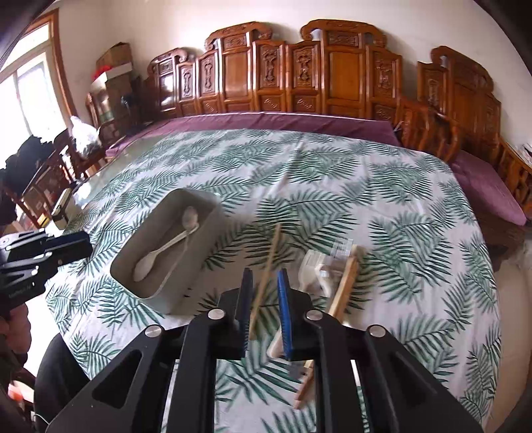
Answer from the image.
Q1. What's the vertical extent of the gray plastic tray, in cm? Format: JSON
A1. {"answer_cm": 5.4}

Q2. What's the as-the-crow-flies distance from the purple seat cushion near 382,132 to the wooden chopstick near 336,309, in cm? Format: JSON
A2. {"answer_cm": 96.7}

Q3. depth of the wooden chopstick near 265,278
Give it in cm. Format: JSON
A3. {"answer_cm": 27.5}

